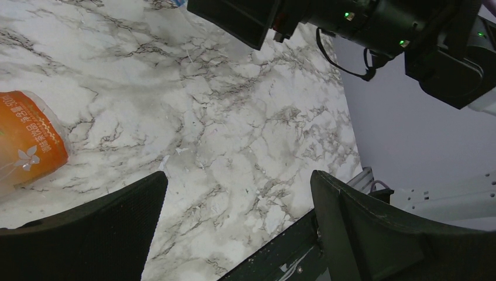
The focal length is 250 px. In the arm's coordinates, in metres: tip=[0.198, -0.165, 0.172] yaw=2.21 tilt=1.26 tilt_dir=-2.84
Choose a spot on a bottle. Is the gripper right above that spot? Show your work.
Bottle: pixel (35, 146)
Where the gripper would land: (125, 189)
Offset right in the image ≈ -0.085 m
Offset up in the image ≈ 0.022 m
Image right, in the arm's axes = (cos(yaw), sin(yaw)) = (cos(2.21), sin(2.21)) = (-0.597, 0.803)
Image up, in the arm's axes = (-sin(yaw), cos(yaw)) = (-0.803, -0.597)
Move = offset right * image right + offset up * image up = -0.085 * (-0.597, 0.803) + 0.022 * (-0.803, -0.597) = (0.033, -0.081) m
Target = tip + move = (0.198, -0.165) + (0.033, -0.081) = (0.231, -0.246) m
Length of the move = sqrt(0.033^2 + (-0.081)^2) = 0.087 m
Lined up (within 0.02 m)? 0.087 >= 0.02, so no
